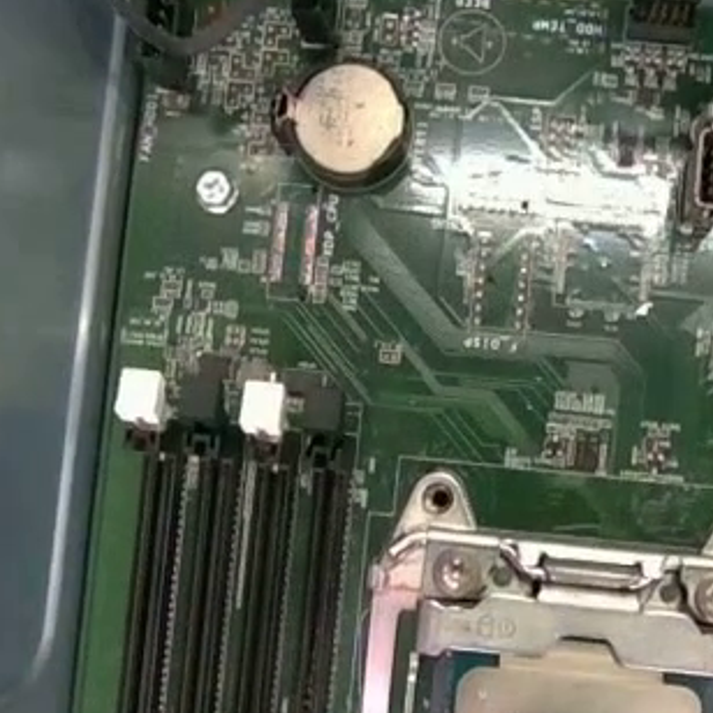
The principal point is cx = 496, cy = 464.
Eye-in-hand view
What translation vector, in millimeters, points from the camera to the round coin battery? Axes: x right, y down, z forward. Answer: (-28, -61, 165)
